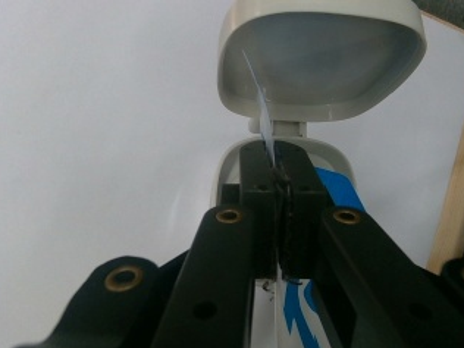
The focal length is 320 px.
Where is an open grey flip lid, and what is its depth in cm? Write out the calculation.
Position in the image: (322, 60)
Edge pixels: (219, 60), (419, 60)
Size in pixels = 419 - 219 = 200 px
Actual size ≈ 7.1 cm
Distance from the camera = focal length * actual size / size in pixels = 320 * 7.1 / 200 = 11.4 cm
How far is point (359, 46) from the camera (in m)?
0.12
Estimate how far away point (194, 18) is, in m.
0.29
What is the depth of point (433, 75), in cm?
30.6
